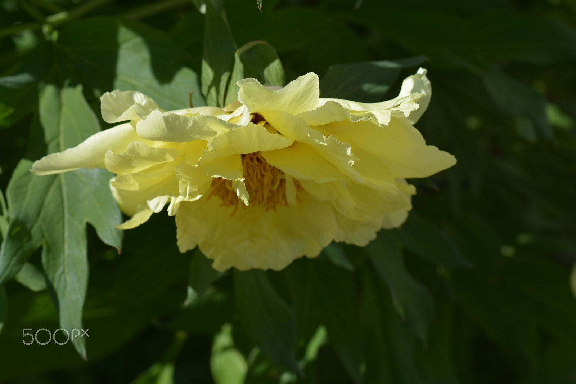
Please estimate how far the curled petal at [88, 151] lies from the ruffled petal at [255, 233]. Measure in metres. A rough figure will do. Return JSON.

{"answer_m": 0.08}

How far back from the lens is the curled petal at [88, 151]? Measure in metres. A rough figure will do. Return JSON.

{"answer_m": 0.25}

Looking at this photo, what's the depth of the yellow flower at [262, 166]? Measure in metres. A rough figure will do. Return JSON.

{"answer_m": 0.27}

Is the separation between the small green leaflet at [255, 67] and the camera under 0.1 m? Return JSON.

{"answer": false}

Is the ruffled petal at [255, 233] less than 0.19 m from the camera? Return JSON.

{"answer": false}

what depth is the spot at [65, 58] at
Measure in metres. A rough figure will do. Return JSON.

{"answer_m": 0.32}

